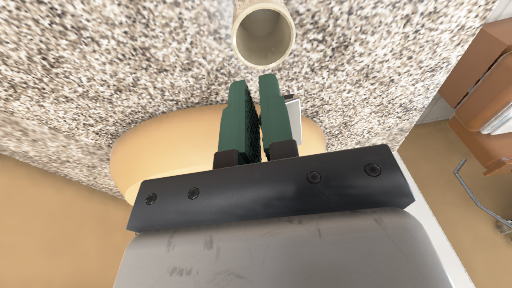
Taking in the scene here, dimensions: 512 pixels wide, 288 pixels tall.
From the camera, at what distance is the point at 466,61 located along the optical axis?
1.225 metres

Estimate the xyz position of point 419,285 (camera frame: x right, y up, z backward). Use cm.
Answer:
(3.6, -3.1, -4.2)

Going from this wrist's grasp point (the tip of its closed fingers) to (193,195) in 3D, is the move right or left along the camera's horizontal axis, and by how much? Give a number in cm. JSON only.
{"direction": "left", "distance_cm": 2.5}

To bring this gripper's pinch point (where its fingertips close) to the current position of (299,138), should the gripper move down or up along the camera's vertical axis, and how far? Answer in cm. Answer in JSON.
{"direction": "down", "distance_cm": 2.5}

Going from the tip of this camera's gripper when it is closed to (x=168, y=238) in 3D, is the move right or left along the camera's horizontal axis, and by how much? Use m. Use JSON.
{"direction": "left", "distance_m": 0.031}

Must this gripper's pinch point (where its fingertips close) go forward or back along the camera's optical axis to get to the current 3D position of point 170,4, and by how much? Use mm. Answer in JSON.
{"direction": "forward", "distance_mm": 77}

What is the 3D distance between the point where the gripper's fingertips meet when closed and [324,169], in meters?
0.078

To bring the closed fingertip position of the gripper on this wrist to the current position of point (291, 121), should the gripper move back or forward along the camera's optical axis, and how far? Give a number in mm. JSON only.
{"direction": "forward", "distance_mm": 21}

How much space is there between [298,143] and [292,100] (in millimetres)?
55

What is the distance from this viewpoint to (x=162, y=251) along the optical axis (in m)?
0.060

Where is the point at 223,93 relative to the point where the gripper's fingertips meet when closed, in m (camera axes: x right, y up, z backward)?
(-0.055, 0.052, -0.180)

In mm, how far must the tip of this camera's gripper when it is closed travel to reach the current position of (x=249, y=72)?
169

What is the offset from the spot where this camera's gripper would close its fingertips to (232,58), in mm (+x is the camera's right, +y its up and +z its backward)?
(-34, 87, -132)

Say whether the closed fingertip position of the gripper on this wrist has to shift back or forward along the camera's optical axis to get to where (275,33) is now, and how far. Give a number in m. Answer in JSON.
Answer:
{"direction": "forward", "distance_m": 0.090}

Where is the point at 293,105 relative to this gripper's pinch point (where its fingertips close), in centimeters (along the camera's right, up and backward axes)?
(2.5, -0.2, -0.8)

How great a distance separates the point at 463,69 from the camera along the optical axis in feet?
4.117

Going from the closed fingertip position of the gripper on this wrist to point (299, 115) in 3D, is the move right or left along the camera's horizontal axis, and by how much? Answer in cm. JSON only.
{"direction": "right", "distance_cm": 3.1}

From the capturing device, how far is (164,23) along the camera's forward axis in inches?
8.63

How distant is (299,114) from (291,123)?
0.010 meters
